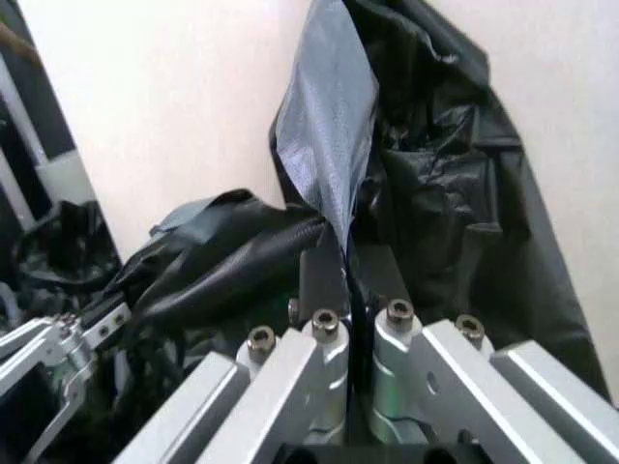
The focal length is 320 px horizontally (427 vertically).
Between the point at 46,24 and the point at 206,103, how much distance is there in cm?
31.5

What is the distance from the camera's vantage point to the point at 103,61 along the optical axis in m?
0.550

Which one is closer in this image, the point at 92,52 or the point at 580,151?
the point at 580,151

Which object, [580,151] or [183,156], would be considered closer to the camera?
[580,151]

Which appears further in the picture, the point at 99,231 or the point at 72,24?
the point at 99,231

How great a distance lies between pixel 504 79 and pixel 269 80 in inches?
12.12

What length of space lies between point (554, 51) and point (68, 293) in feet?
3.106

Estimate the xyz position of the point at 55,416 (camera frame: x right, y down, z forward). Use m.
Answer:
(-0.140, 0.075, 0.173)

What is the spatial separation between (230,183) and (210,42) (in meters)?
0.171

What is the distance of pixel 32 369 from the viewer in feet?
0.537

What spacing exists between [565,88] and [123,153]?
698 mm

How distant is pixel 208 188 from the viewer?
1.867 ft

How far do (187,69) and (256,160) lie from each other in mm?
159

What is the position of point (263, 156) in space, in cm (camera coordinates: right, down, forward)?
(-7.1, -9.6, 51.0)

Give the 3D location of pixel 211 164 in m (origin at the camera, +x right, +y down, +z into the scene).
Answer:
(-0.169, -0.093, 0.551)

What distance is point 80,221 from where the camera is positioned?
2.787ft

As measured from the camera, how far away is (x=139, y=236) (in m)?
0.662

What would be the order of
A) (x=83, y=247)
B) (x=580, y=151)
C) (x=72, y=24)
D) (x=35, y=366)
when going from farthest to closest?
1. (x=83, y=247)
2. (x=72, y=24)
3. (x=580, y=151)
4. (x=35, y=366)

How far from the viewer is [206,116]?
0.523 metres

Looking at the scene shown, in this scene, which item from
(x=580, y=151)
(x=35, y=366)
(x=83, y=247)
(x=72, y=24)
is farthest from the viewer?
(x=83, y=247)

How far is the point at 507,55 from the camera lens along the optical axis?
0.358 metres

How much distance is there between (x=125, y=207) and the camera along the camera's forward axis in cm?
64.9

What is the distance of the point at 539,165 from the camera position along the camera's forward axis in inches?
15.03
